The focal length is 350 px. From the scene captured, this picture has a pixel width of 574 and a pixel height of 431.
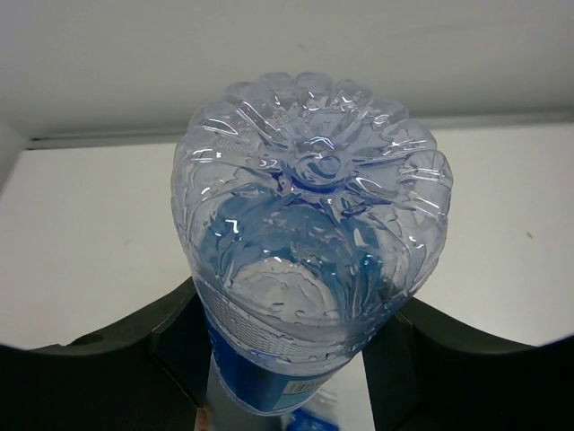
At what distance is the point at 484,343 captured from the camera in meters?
0.067

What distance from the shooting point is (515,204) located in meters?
0.511

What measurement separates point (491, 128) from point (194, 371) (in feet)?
2.015

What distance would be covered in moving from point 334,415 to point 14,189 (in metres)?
0.777

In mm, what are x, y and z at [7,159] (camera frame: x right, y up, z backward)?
(-700, 148, -854)

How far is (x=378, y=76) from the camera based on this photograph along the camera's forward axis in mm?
568

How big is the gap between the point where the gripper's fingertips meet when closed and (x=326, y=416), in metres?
0.375

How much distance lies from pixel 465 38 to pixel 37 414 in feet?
1.946

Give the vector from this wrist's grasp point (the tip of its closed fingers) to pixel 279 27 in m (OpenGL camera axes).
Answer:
(-0.018, 0.304, -0.366)

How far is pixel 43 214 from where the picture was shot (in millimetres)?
694

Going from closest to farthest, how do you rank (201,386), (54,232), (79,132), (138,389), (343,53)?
(138,389) < (201,386) < (343,53) < (54,232) < (79,132)

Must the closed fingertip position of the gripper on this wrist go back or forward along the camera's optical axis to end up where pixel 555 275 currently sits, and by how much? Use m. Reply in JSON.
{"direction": "forward", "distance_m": 0.313}

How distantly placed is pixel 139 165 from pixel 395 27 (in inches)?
20.35

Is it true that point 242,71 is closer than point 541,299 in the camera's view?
No

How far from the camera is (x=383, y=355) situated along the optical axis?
3.95 inches

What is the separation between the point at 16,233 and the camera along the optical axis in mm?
687

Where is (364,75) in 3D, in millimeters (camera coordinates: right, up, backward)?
(115, 233, -570)

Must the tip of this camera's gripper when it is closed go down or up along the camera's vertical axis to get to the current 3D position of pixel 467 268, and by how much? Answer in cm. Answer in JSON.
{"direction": "down", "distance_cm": 4.6}

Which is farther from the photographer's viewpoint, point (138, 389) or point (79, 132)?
point (79, 132)

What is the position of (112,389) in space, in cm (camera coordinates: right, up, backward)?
(-2.9, -2.7, -5.6)

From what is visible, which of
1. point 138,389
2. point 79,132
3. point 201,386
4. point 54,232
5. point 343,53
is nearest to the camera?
point 138,389

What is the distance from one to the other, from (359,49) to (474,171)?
0.257 metres

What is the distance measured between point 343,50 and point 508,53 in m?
0.236

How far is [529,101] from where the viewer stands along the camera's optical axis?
567 mm

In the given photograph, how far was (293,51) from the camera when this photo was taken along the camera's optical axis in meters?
0.548

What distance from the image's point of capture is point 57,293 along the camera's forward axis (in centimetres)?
60.9

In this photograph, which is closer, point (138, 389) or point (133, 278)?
point (138, 389)
